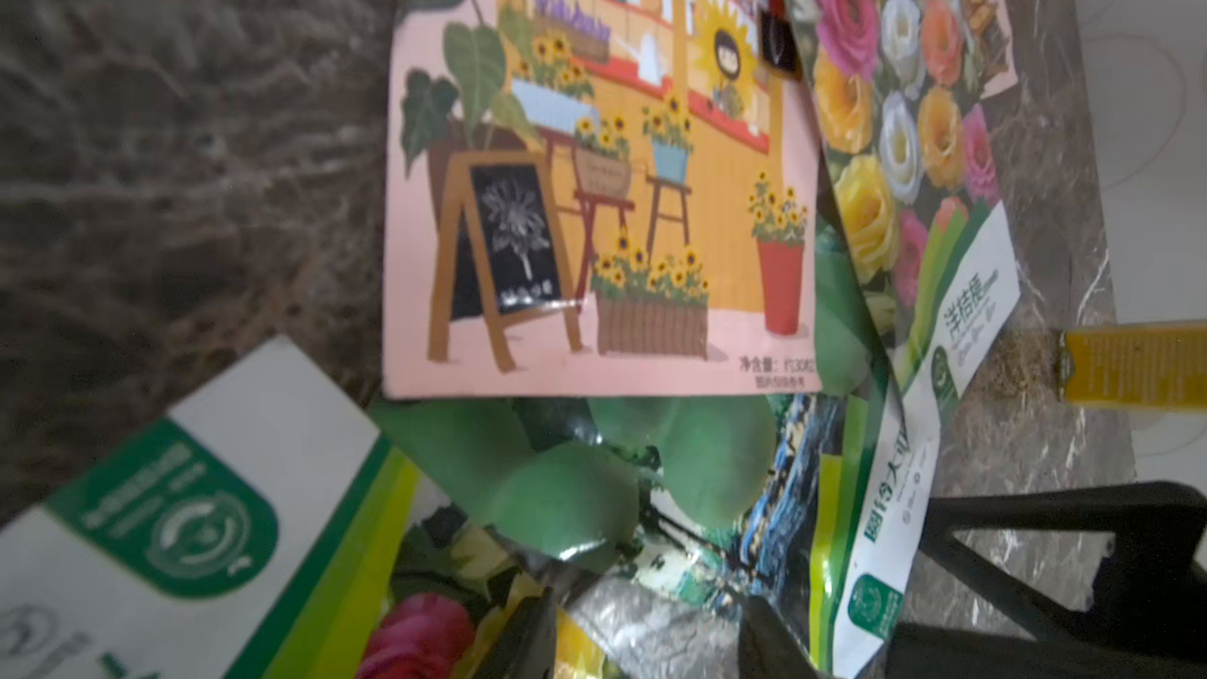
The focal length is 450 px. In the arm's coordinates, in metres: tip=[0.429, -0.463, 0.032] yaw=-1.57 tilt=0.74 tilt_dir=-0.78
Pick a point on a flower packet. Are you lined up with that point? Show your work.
Flower packet: pixel (604, 150)
Where the gripper would land if lowered vertically: (611, 593)
Gap right in the image ≈ -0.008 m
Gap up in the image ≈ 0.093 m
Image right, in the arm's axes = (cos(yaw), sin(yaw)) = (cos(-1.57), sin(-1.57)) = (0.001, -1.000)
Image up, in the arm's axes = (-sin(yaw), cos(yaw)) = (1.000, 0.001)
Move = gap right × image right + gap up × image up = -0.008 × (0.001, -1.000) + 0.093 × (1.000, 0.001) = (0.093, 0.008) m
Goal = tip + move = (0.429, -0.463) + (0.093, 0.008) = (0.522, -0.455) m
Distance to move = √(0.093² + 0.008²) = 0.093 m
Lined up (within 0.02 m)? 0.093 ≥ 0.02, so no
